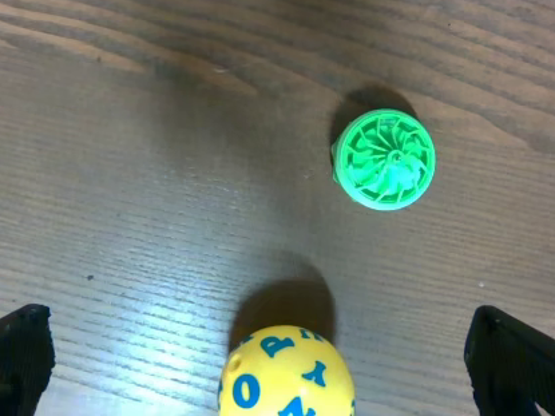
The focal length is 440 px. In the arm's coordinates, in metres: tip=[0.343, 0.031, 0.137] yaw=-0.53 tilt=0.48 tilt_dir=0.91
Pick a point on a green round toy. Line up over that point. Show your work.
Green round toy: at (381, 149)
Where the gripper would land: (233, 241)
Gap right in the picture ≈ 0.075 m
Gap up in the picture ≈ 0.051 m
Picture right, in the arm's axes = (cos(yaw), sin(yaw)) = (cos(-0.53), sin(-0.53)) = (0.863, -0.506)
Picture up, in the arm's axes = (-sin(yaw), cos(yaw)) = (0.506, 0.863)
Move = gap right × picture right + gap up × picture up = 0.075 × (0.863, -0.506) + 0.051 × (0.506, 0.863) = (0.091, 0.006) m
Target = tip + move = (0.343, 0.031) + (0.091, 0.006) = (0.434, 0.037) m
Length of the move = √(0.091² + 0.006²) = 0.091 m
Lined up before the move (within 0.02 m)? 0.091 ≥ 0.02, so no
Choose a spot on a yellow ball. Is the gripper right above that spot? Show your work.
Yellow ball: at (284, 376)
Where the gripper would land: (233, 241)
Gap right in the picture ≈ 0.022 m
Gap up in the picture ≈ -0.052 m
Picture right, in the arm's axes = (cos(yaw), sin(yaw)) = (cos(-0.53), sin(-0.53)) = (0.863, -0.506)
Picture up, in the arm's axes = (-sin(yaw), cos(yaw)) = (0.506, 0.863)
Move = gap right × picture right + gap up × picture up = 0.022 × (0.863, -0.506) + (-0.052) × (0.506, 0.863) = (-0.007, -0.056) m
Target = tip + move = (0.343, 0.031) + (-0.007, -0.056) = (0.336, -0.025) m
Length of the move = √((-0.007)² + (-0.056)²) = 0.056 m
Lined up (within 0.02 m)? 0.056 ≥ 0.02, so no
